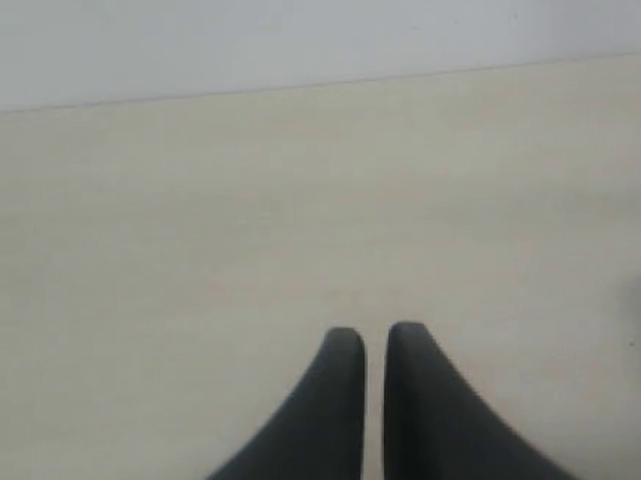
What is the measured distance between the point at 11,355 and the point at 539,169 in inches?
14.05

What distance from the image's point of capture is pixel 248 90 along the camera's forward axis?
682 mm

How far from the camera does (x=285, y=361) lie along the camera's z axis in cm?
38.5

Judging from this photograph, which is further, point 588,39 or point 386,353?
point 588,39

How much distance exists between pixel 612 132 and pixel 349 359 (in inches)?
19.66

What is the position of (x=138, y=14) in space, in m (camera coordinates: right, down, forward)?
(-0.157, -0.196, 0.640)

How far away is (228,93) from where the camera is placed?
0.688 metres

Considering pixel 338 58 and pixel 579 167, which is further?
pixel 338 58

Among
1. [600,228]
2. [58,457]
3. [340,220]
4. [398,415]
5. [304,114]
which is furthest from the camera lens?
[304,114]

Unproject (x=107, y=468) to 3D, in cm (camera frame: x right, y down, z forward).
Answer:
(-9.6, 10.4, 34.5)

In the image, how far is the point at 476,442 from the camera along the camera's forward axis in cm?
7.9

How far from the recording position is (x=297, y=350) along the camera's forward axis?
15.40 inches

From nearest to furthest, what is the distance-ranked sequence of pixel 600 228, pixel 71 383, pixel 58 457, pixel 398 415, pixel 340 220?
pixel 398 415 → pixel 58 457 → pixel 71 383 → pixel 600 228 → pixel 340 220

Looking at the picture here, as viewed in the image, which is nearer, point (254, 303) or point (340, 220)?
point (254, 303)

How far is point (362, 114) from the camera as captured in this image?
2.029 ft

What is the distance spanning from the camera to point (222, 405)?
14.43 inches

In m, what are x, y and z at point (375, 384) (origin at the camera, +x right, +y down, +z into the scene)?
(0.009, 0.023, 0.118)

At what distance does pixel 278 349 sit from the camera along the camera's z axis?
15.52 inches

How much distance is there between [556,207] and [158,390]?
27.0 centimetres

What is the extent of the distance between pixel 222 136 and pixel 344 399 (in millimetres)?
540

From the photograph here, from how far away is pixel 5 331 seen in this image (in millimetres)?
438

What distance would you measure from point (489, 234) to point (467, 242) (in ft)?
0.054

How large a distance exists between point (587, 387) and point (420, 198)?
192 mm
